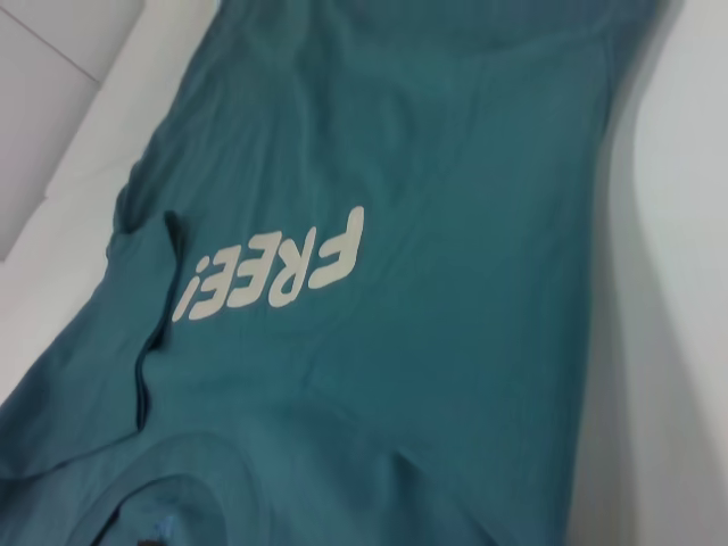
- At what distance from the camera does the shirt @ 432,172 appear?
Options: 14.2 inches | 7.6 inches
- 14.2 inches
- Which of these is closer to the viewer: the surface at 476,443 or the surface at 284,195?
Options: the surface at 284,195 | the surface at 476,443
- the surface at 476,443
- What depth would a depth sensor at the camera report for the surface at 635,400?
Options: 9.4 inches | 19.7 inches
- 9.4 inches
